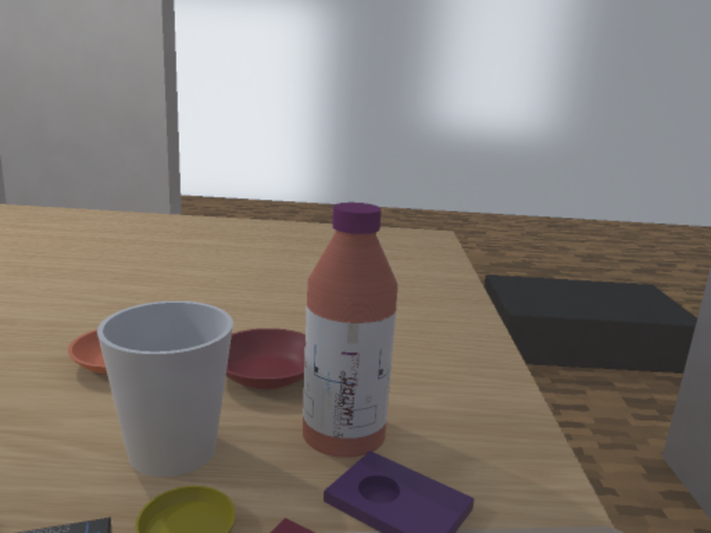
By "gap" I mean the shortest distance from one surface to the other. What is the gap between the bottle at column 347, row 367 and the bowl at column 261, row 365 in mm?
24
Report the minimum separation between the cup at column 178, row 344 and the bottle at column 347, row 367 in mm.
47
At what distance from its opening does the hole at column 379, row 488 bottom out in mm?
7
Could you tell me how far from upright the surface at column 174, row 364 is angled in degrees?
8
